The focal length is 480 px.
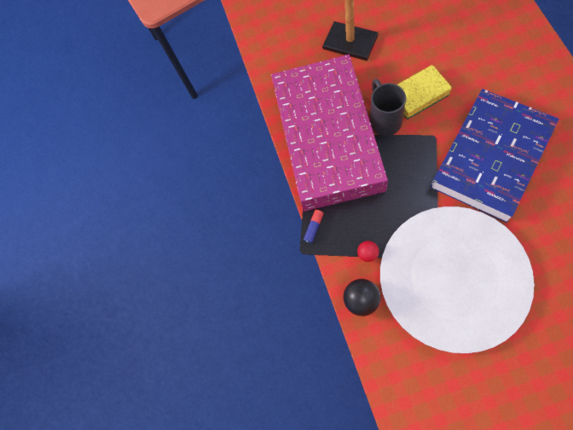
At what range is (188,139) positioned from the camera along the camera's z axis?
6.525ft

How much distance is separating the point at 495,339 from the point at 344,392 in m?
0.862

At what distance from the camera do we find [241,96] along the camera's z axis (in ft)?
6.631

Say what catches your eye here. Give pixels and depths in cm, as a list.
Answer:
- battery [313, 226]: 93.1 cm
- ball [361, 297]: 82.7 cm
- box [328, 133]: 95.0 cm
- book [494, 154]: 91.1 cm

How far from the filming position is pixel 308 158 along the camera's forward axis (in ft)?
3.080

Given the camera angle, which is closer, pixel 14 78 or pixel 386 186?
pixel 386 186

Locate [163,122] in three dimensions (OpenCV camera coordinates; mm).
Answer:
(-518, -389, 2033)

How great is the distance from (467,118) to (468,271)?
1.000 ft

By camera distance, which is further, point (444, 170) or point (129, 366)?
point (129, 366)

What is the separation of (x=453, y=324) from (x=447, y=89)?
0.472 metres

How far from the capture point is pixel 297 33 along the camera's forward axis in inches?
43.85

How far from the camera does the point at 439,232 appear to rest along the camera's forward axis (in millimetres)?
904

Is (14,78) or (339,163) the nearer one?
(339,163)

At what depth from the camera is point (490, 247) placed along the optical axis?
0.880 meters

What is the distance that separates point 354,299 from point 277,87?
0.468 metres

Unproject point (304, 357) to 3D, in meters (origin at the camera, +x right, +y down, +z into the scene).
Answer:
(0.063, 0.484, 1.636)

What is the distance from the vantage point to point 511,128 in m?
0.924

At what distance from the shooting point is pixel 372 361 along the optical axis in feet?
2.799
